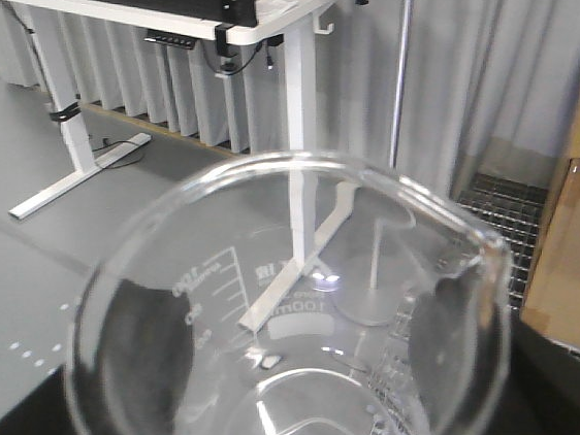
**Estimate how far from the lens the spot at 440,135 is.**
1.67 meters.

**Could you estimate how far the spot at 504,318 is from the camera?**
Close to 0.09 meters.

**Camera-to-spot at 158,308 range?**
The spot at 158,308 sits about 0.10 meters away.

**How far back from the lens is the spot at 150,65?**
2.25 meters or so.

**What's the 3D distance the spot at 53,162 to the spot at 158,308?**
Around 2.39 meters, point to point.

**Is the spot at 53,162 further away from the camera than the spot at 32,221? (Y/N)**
Y.

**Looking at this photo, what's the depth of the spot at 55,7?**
Somewhere near 1.22 meters.

